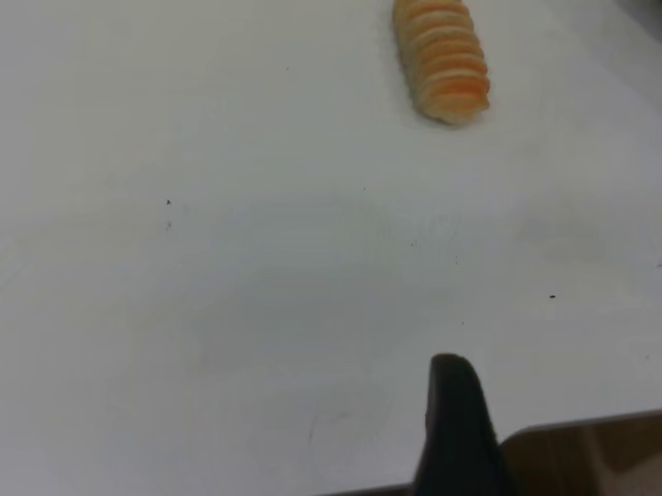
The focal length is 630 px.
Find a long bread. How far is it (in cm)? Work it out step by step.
Pixel: (443, 57)
Opposite edges: (401, 68), (483, 52)
Size in pixels = √((483 - 401)² + (68 - 52)²) = 84 px
Real size ≈ 7.1 cm
Depth = focal length × real size / size in pixels = 630 × 7.1 / 84 = 53.2 cm
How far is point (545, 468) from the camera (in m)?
0.41
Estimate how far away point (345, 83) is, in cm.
54.7
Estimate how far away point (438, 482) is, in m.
0.09
